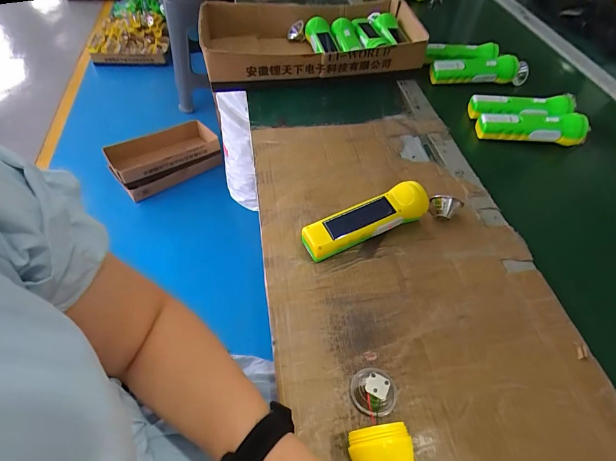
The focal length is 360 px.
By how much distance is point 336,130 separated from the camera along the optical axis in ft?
1.955

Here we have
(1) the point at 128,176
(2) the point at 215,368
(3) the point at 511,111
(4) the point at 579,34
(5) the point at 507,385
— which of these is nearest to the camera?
(2) the point at 215,368

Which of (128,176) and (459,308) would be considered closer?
(459,308)

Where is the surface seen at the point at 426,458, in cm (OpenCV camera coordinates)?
(10.5, 20.4, 31.7)

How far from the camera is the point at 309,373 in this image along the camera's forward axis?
35.6cm

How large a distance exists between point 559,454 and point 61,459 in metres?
0.393

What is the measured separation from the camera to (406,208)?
457 mm

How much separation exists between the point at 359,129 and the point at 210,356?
0.443 m

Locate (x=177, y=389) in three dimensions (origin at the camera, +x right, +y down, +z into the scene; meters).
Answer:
(-0.111, 0.134, 0.301)

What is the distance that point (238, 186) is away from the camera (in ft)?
4.363

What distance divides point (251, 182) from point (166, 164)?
337mm

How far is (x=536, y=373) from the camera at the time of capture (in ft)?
1.201

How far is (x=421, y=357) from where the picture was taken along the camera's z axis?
1.215ft

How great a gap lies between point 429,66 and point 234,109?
0.656m

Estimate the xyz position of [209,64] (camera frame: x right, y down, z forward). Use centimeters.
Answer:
(-16.6, -28.0, 60.0)

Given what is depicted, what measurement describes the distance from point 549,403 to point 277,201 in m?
0.379

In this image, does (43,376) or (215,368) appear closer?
(43,376)

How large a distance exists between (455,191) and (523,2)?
849 millimetres

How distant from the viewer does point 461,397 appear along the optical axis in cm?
34.8

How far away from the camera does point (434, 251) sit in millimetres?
457

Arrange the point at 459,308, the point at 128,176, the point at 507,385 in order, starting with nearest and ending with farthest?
the point at 507,385
the point at 459,308
the point at 128,176

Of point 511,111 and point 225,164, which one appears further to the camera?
point 225,164

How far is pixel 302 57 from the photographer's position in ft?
2.084
